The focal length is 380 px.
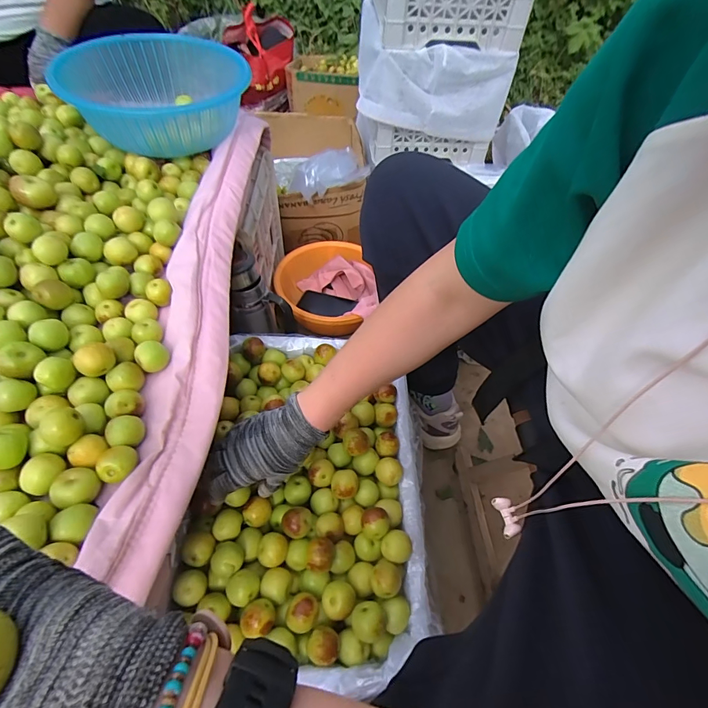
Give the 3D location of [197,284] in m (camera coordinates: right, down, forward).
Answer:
(-0.185, -0.082, 0.451)

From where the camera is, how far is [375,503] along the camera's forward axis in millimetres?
466

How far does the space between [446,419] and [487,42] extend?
789 millimetres

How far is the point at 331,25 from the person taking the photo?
5.915 feet

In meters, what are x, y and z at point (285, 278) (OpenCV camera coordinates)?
(-0.167, -0.185, 0.933)

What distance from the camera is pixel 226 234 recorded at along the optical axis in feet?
1.72

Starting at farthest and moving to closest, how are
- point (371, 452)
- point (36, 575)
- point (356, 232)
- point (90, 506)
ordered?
point (356, 232), point (371, 452), point (90, 506), point (36, 575)

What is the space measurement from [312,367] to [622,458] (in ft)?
1.39

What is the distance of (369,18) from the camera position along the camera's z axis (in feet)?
3.22

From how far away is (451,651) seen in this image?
25.5cm

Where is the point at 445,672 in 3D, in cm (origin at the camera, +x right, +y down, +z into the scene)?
(5.6, 19.5, 23.4)

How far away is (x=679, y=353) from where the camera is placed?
0.553ft

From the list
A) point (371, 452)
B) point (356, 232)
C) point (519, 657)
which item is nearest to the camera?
point (519, 657)

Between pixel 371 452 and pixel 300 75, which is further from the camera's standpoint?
pixel 300 75

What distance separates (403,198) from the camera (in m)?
0.50

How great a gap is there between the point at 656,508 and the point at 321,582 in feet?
1.11

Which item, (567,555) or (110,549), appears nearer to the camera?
(567,555)

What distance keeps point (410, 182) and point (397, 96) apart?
20.13 inches

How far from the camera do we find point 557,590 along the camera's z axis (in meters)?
0.24

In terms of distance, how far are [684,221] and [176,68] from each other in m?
0.86

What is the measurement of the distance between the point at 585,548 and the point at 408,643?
22.1cm

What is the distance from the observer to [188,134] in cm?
58.9

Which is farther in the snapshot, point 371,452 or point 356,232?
point 356,232
